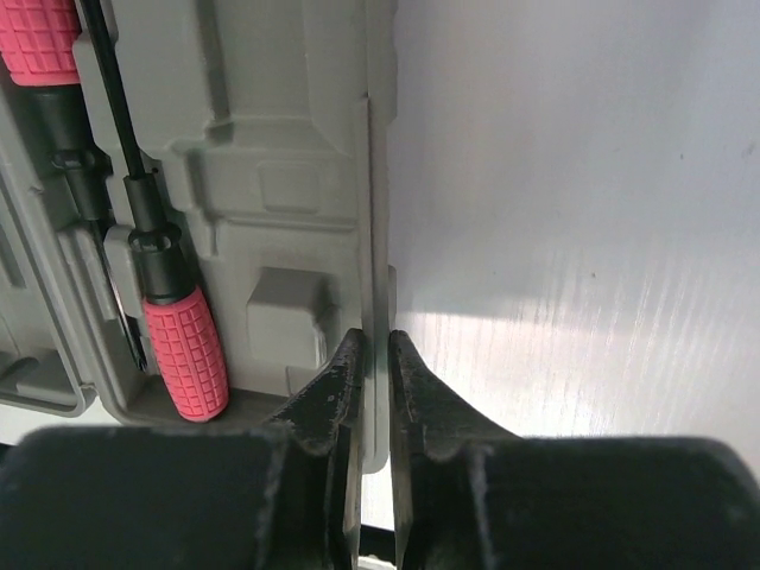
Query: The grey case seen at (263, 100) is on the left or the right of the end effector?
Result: left
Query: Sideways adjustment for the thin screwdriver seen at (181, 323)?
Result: left 66 mm
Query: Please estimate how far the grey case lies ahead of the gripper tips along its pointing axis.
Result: 39 mm
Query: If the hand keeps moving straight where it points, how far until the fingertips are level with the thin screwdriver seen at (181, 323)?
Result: 7 mm
